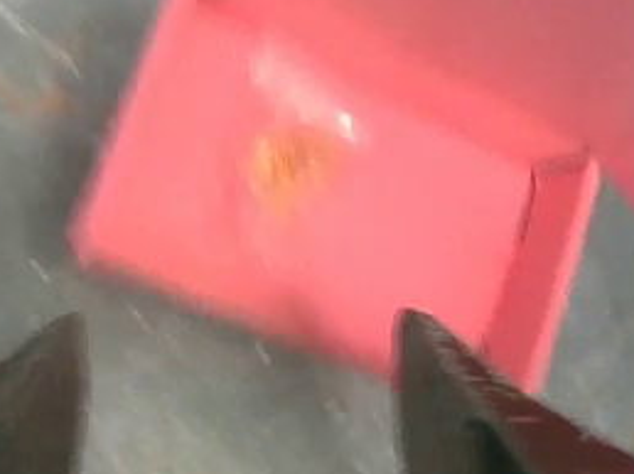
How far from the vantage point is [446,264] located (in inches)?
10.86

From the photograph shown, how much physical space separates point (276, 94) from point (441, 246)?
0.208 ft

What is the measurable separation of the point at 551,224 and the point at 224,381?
0.10 m

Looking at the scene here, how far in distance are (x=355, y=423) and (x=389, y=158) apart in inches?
2.91

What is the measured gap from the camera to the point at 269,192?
0.852ft

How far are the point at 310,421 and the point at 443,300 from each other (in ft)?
0.17

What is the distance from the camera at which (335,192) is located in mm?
266

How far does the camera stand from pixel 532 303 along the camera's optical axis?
0.882 ft

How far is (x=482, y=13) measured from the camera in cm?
21.9

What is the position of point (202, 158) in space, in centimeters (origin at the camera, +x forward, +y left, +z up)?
(25.4, 3.0, 2.1)

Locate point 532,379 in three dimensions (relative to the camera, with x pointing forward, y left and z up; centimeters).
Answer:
(26.1, -5.7, -3.8)

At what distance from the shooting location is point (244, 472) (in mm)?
250

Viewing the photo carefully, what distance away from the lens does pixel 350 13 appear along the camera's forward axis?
0.783 feet

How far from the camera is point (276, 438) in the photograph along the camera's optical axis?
0.840ft

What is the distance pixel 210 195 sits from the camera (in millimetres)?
253

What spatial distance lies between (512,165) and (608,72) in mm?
64

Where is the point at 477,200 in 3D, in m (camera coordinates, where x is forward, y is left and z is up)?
(0.281, -0.046, 0.011)
